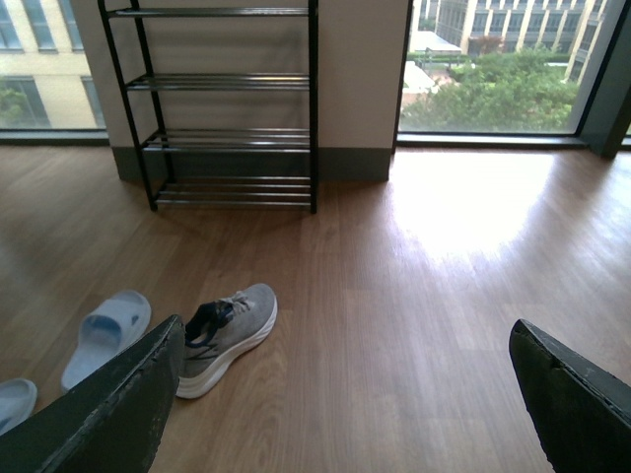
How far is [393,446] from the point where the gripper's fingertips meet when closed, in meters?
0.561

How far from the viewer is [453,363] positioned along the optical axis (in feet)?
2.287

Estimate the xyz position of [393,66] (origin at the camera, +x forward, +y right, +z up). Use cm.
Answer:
(109.1, 21.8, 48.8)

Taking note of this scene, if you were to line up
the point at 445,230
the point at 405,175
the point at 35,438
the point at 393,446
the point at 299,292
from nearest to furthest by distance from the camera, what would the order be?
the point at 35,438 → the point at 393,446 → the point at 299,292 → the point at 445,230 → the point at 405,175

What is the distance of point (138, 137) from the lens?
1198 mm

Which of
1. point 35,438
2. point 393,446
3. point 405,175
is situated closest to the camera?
point 35,438

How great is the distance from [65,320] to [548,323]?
959 millimetres

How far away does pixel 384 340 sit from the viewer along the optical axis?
2.421 ft

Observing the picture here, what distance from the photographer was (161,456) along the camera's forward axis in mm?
558

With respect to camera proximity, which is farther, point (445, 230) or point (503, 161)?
point (503, 161)

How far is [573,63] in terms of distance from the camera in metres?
1.502

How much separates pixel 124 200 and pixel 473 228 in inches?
40.96

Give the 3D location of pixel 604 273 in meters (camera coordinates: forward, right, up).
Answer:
(0.919, 0.683, -0.076)

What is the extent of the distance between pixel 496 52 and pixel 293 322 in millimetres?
1360

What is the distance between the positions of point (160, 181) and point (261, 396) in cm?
90.2

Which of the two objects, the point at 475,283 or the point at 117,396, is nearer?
the point at 117,396

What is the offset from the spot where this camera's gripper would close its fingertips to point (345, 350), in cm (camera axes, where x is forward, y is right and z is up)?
(61.9, 4.7, -17.8)

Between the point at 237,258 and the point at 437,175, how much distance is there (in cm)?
80.5

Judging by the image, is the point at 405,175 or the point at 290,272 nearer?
the point at 290,272

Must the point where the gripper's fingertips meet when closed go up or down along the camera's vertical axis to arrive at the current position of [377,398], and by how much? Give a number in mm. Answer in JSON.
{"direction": "down", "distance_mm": 234}

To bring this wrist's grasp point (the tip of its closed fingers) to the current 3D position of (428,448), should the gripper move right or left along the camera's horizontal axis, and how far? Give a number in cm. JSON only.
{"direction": "right", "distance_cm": 15.8}

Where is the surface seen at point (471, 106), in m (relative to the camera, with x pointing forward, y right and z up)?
(1.609, 0.642, 0.554)

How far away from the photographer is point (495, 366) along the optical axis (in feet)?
2.271

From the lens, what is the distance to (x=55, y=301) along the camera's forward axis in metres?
0.816

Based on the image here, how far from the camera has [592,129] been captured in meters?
1.527

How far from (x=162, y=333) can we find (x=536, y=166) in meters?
1.664

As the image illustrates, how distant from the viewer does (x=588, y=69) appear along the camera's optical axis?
1500 millimetres
